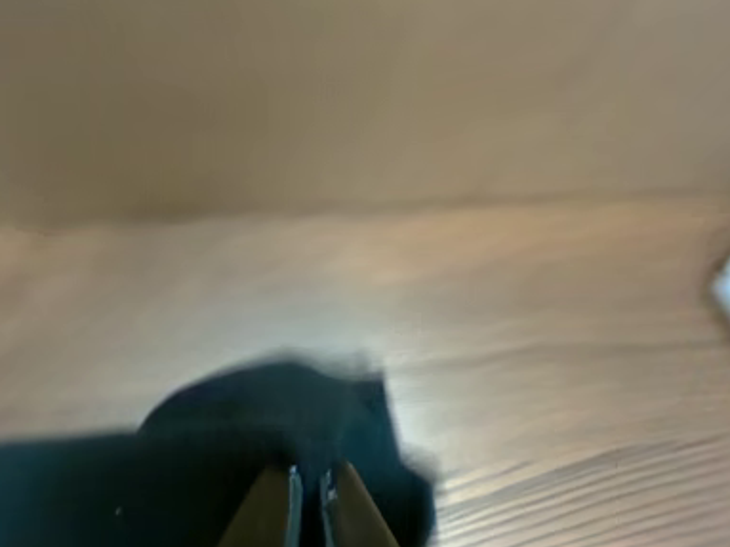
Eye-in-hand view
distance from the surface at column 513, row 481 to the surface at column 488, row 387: 8.0 cm
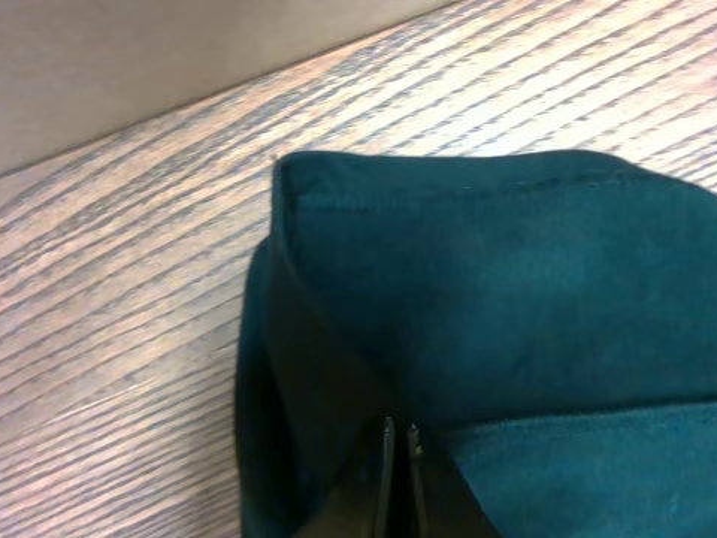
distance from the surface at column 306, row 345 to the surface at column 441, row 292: 4.3 cm
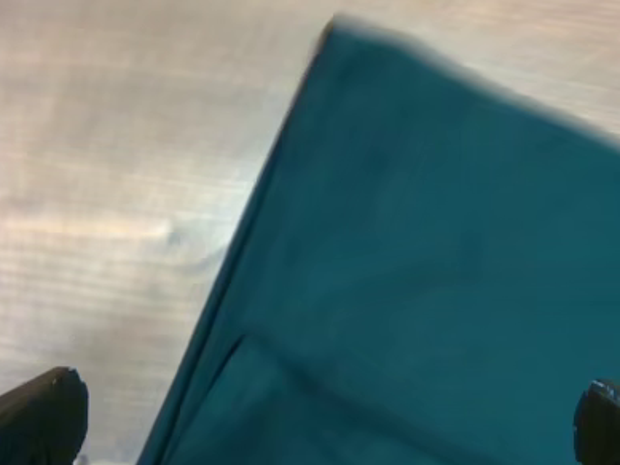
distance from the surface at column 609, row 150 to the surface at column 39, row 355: 35.8 cm
